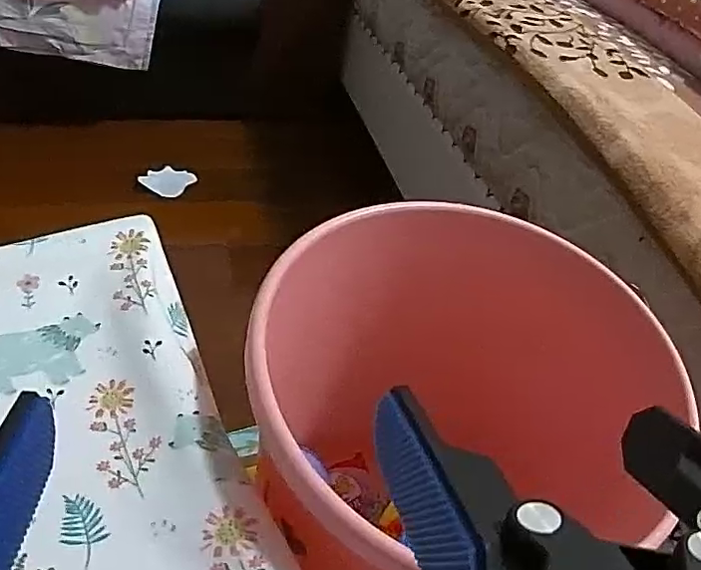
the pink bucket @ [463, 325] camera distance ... 38.6 centimeters
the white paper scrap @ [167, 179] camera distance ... 117.0 centimeters
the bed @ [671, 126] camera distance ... 58.1 centimeters
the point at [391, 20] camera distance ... 106.3 centimeters
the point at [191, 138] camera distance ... 129.1 centimeters
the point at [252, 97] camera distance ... 131.8 centimeters
